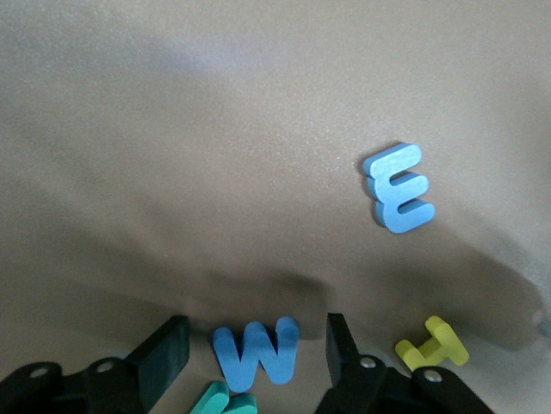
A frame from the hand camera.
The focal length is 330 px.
1. I'm trying to figure out if the point at (375,191) or the point at (58,144) is closer to the camera. Which?
The point at (58,144)
2. Depth reading at the point at (263,43)?
123mm
3. At what distance from the camera does the point at (344,135) appear?
139mm
